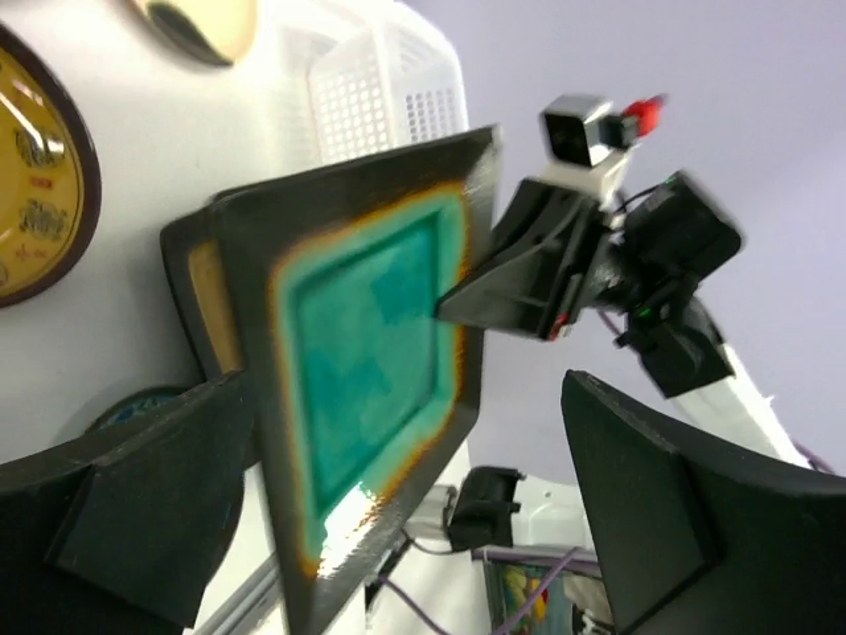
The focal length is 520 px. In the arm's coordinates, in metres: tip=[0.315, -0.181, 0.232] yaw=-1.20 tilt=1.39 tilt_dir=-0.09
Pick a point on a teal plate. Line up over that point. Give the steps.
Teal plate: at (341, 254)
Going straight down, the gripper lands: left of the image
Offset right in the image ≈ 0.039 m
Offset up in the image ≈ 0.057 m
Image right, in the arm's axes = (cos(yaw), sin(yaw)) = (cos(-1.20), sin(-1.20)) = (0.362, -0.932)
Image up, in the arm's axes = (-sin(yaw), cos(yaw)) = (0.932, 0.362)
Move = offset right × image right + offset up × image up = 0.039 × (0.362, -0.932) + 0.057 × (0.932, 0.362) = (0.067, -0.016) m
Goal = tip + move = (0.315, -0.181) + (0.067, -0.016) = (0.382, -0.197) m
Distance to move = √(0.067² + (-0.016)²) = 0.069 m
Lined up to begin with (within 0.02 m)? 0.069 ≥ 0.02, so no
